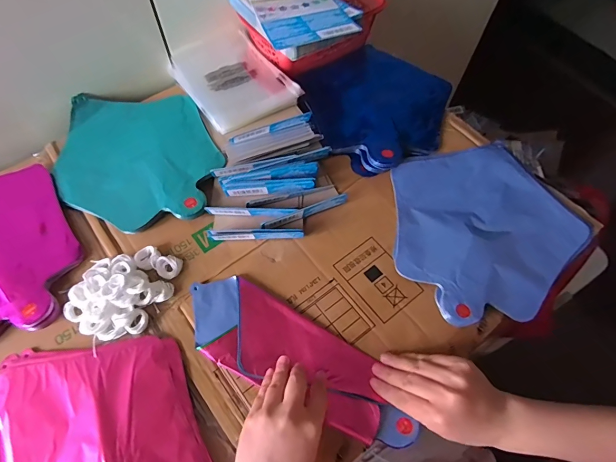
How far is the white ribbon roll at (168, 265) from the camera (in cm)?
43.2
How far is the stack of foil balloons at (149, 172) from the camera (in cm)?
50.0
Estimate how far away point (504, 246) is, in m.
0.446
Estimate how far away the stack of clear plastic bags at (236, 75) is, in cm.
55.5
